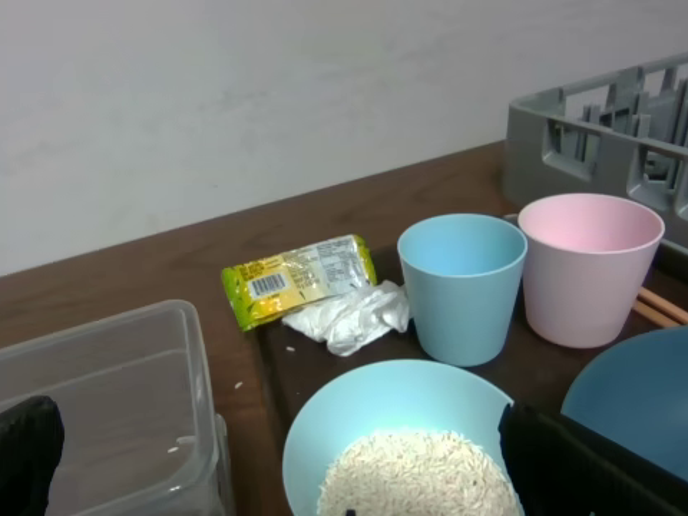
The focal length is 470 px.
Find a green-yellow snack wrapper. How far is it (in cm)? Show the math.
Pixel: (318, 271)
Edges: (229, 301), (370, 261)
Size in pixels = √((370 - 229)² + (301 - 261)²) = 147 px
True size ≈ 12.6 cm
Depth = focal length · true size / size in pixels = 470 · 12.6 / 147 = 40.3 cm
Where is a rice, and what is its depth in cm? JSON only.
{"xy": [412, 472], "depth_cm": 24.1}
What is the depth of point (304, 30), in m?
0.533
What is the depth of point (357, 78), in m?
0.570
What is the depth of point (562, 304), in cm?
28.5
